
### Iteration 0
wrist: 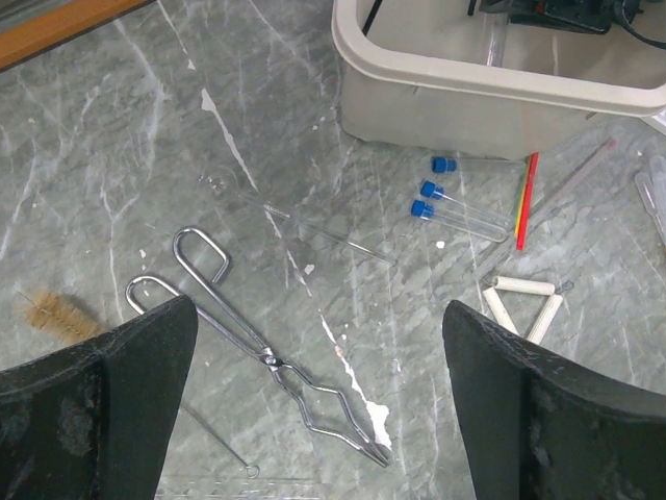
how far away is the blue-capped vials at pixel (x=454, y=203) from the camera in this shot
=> 0.386 m
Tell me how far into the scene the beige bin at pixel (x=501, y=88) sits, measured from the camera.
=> 0.251 m

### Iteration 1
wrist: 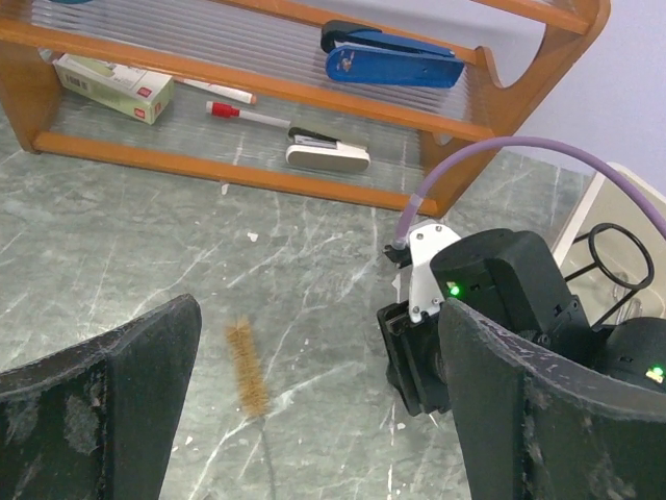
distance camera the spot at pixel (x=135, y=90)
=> 0.508 m
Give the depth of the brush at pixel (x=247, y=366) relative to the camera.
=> 0.433 m
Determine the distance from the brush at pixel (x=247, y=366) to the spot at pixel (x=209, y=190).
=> 0.219 m
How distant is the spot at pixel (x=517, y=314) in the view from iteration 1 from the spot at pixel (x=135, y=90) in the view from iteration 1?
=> 0.468 m
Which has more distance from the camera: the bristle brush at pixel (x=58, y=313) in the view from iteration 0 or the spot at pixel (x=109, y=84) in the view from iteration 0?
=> The spot at pixel (x=109, y=84) in the view from iteration 0

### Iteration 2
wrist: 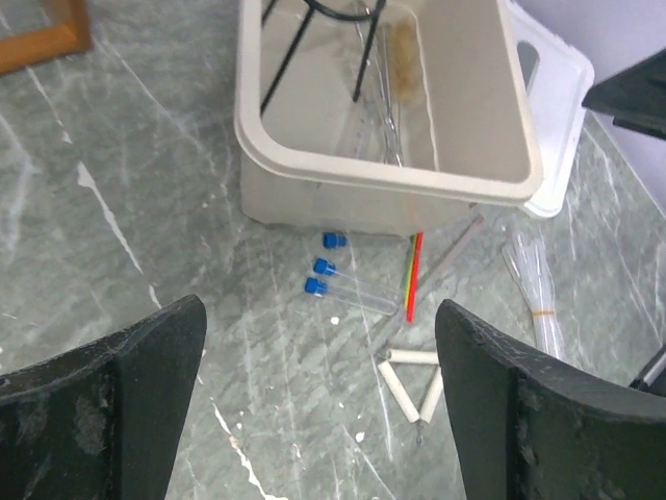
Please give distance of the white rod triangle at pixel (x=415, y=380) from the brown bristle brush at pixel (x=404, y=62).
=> 0.318 m

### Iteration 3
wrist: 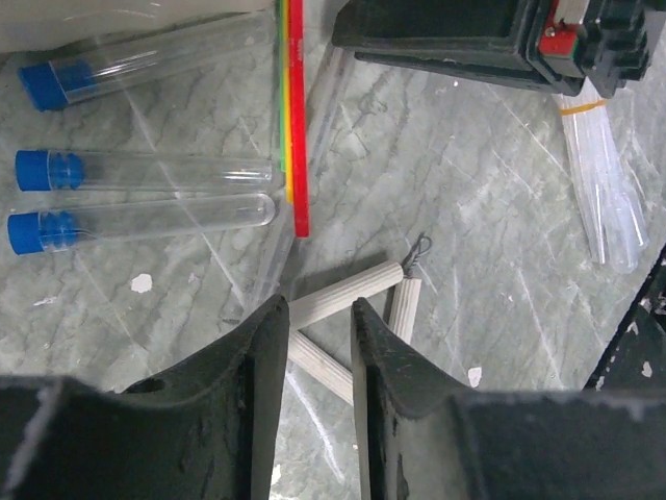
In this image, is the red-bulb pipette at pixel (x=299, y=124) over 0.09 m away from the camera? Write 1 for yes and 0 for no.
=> 1
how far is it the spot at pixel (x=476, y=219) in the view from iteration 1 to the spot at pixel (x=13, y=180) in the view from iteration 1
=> 0.561 m
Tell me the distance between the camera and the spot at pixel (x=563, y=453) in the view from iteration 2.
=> 0.064 m

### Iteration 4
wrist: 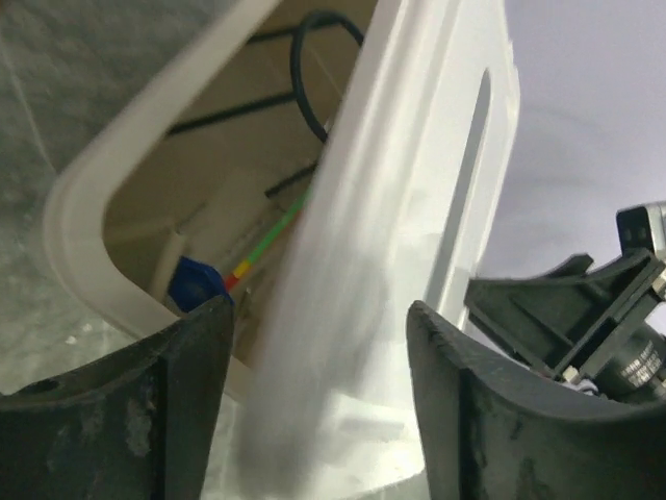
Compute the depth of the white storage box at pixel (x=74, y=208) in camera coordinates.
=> 0.132 m
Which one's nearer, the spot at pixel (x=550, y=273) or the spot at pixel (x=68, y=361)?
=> The spot at pixel (x=68, y=361)
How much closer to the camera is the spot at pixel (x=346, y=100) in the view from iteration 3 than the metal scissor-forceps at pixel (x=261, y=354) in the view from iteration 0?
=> 0.155 m
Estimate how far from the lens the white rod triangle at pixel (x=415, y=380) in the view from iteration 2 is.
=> 0.389 m
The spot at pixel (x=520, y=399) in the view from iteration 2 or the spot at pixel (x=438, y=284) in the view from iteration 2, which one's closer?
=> The spot at pixel (x=520, y=399) in the view from iteration 2
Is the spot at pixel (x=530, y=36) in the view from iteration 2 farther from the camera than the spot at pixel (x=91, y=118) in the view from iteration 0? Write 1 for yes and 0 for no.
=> 1
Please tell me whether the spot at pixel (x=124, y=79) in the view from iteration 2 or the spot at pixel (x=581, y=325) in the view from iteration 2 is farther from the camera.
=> The spot at pixel (x=581, y=325) in the view from iteration 2
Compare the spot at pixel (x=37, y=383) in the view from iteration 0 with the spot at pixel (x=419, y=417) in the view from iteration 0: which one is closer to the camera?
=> The spot at pixel (x=37, y=383) in the view from iteration 0
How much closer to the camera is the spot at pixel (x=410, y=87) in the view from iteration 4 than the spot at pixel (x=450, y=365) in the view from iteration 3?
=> 0.059 m
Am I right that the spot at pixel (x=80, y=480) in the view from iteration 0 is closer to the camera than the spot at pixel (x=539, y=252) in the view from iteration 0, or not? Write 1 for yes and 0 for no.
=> 1
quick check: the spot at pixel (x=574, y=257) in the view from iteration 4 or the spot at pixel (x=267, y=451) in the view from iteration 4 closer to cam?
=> The spot at pixel (x=267, y=451) in the view from iteration 4
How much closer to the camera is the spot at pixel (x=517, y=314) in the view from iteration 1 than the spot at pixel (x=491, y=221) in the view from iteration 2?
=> 0.222 m
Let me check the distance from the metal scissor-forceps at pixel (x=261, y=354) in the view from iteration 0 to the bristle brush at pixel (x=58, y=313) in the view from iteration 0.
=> 0.145 m
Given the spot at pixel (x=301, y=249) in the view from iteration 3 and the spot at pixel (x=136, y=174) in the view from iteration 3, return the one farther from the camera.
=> The spot at pixel (x=301, y=249) in the view from iteration 3
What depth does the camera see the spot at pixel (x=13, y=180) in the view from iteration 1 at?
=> 0.473 m
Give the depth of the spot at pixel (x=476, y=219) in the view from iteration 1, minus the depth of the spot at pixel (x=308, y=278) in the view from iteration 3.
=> 0.442 m
